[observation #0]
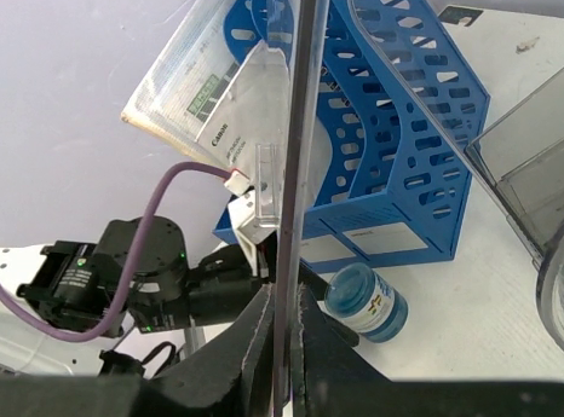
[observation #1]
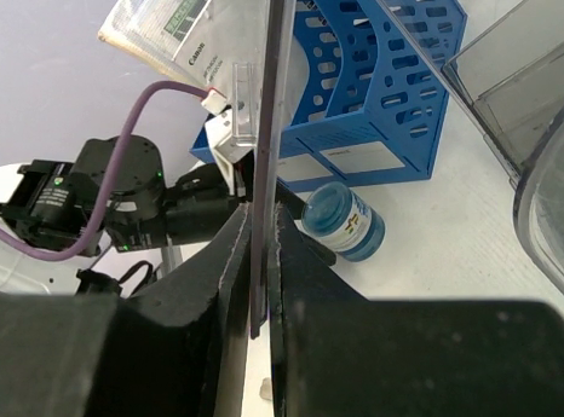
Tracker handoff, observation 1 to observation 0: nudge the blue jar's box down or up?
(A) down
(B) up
A
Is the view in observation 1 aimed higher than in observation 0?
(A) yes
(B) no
B
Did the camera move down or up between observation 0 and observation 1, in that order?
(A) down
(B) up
A
